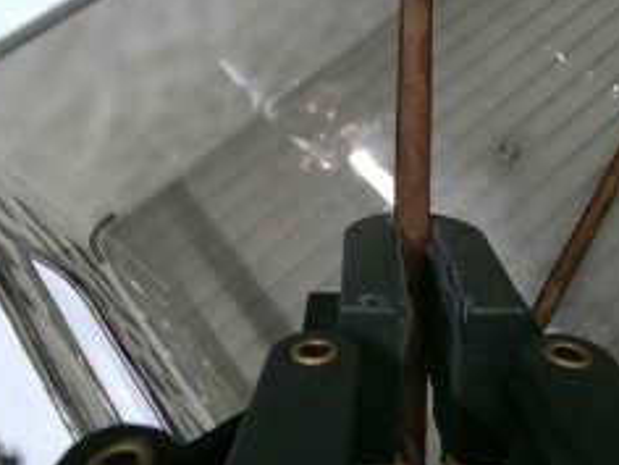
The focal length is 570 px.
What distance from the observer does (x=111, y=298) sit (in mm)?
181

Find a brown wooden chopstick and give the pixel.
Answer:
(413, 88)

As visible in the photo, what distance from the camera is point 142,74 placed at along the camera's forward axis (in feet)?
0.57

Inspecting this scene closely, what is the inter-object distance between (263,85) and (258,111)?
0.035 feet

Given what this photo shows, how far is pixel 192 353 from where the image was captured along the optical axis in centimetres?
18.3

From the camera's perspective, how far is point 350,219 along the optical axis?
190 millimetres

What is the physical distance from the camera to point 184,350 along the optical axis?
18.4cm

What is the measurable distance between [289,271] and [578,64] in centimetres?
12.7

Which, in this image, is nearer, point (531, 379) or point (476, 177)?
point (531, 379)

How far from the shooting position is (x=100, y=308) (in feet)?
0.52

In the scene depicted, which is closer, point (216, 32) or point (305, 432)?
point (305, 432)

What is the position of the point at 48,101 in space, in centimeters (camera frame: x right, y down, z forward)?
(-7.1, -3.6, 15.9)

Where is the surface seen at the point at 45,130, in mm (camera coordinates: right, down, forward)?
(-74, -29, 165)

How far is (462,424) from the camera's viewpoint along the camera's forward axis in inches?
2.88

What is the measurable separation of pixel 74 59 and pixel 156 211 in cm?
6.5

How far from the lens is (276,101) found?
0.21 meters

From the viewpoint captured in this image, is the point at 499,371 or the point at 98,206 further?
the point at 98,206

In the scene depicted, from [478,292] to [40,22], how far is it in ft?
0.42
